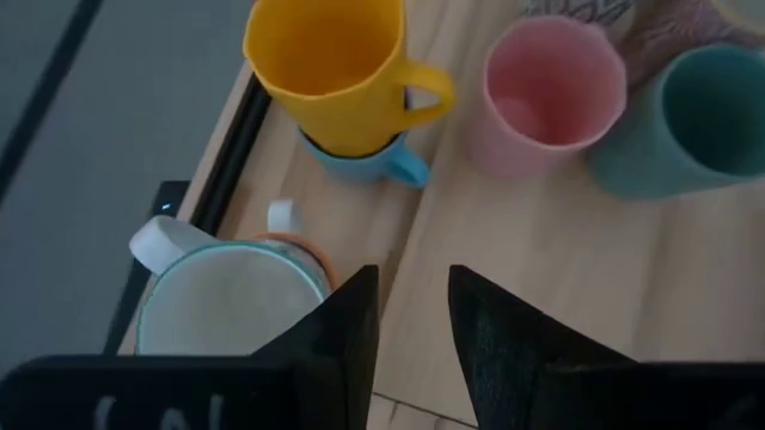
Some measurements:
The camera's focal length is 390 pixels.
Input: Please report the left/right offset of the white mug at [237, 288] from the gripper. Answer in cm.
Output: left by 7.8 cm
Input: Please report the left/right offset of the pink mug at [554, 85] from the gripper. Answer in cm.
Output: right by 11.4 cm
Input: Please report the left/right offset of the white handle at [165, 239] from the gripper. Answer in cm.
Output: left by 10.9 cm
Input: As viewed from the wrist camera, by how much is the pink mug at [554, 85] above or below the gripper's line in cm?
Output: up by 5.1 cm
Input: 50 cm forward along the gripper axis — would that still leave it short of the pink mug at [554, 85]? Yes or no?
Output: no
